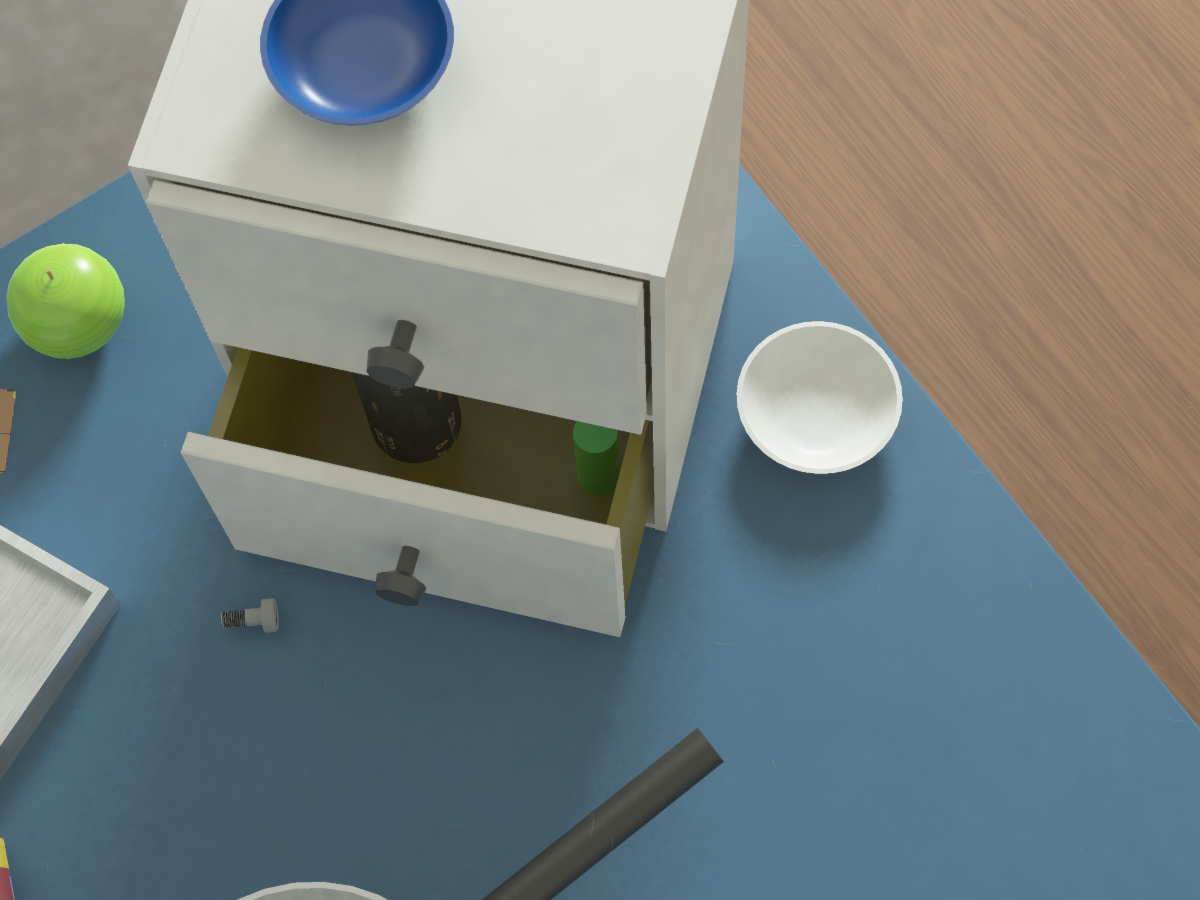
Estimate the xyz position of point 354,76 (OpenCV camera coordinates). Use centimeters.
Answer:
(-11.1, -16.9, 100.2)

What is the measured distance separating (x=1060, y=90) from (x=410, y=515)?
1.293m

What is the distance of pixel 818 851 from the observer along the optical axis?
1205 mm

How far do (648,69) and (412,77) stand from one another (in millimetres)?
107

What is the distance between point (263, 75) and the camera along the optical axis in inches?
39.71

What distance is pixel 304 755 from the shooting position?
1.233 metres

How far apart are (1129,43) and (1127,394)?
15.29 inches

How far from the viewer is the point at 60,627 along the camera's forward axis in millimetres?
1262

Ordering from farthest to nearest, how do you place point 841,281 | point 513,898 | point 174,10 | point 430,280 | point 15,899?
point 841,281, point 174,10, point 15,899, point 513,898, point 430,280

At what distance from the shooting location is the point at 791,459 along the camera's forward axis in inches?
50.13

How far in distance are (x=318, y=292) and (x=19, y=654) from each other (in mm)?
347

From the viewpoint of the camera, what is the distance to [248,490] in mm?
1160

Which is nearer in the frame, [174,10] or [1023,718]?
[1023,718]

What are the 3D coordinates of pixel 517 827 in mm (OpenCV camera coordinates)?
(-45, 208, 1215)

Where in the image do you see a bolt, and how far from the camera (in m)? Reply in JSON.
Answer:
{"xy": [254, 616], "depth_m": 1.249}

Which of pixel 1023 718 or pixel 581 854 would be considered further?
pixel 1023 718

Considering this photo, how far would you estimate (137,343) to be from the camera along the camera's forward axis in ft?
4.361

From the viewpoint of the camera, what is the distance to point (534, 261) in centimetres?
97.9
